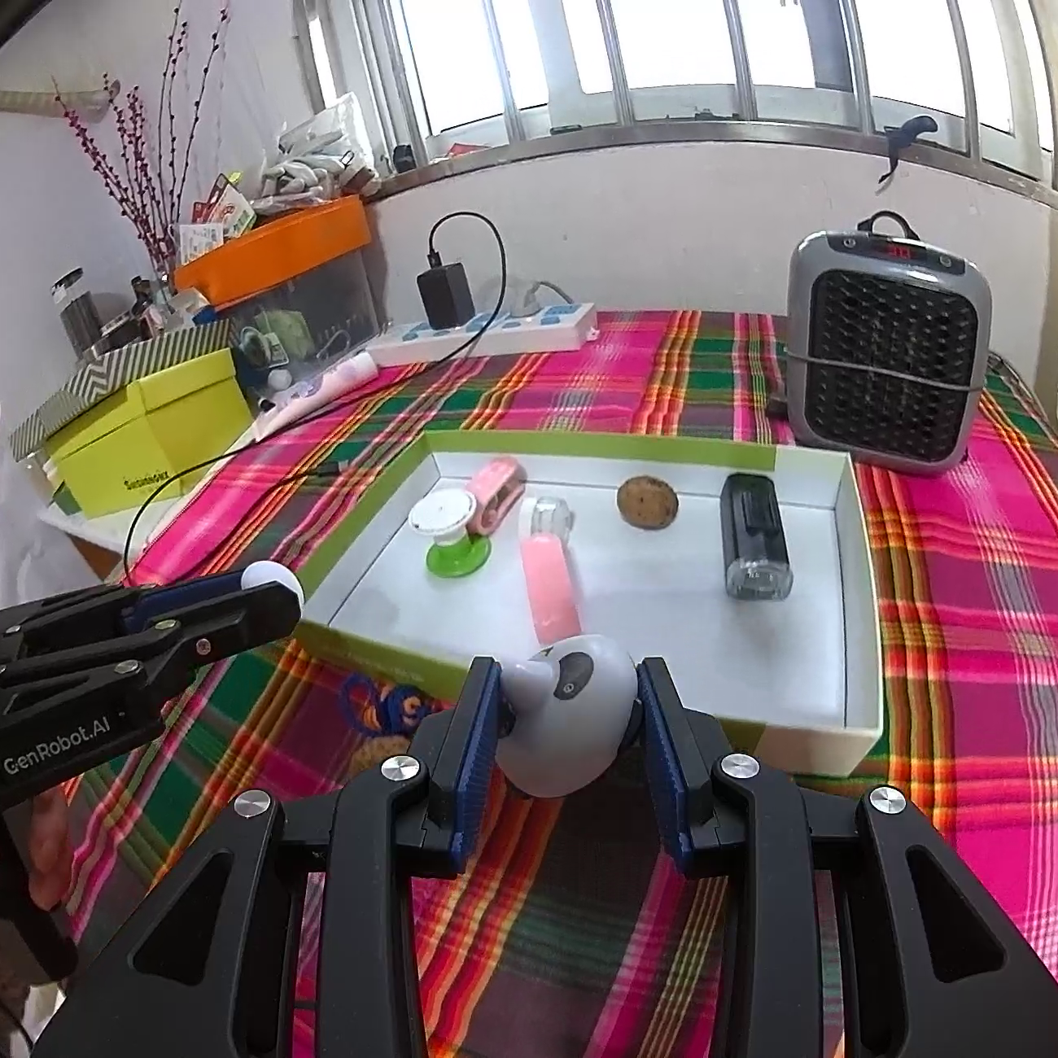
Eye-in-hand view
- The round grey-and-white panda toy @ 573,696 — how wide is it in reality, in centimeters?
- approximately 2.7 centimeters
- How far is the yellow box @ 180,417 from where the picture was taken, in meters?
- approximately 0.382 meters
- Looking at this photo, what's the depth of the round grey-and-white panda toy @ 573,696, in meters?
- approximately 0.108 meters
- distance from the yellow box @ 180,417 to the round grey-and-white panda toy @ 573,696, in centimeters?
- approximately 50.0 centimeters
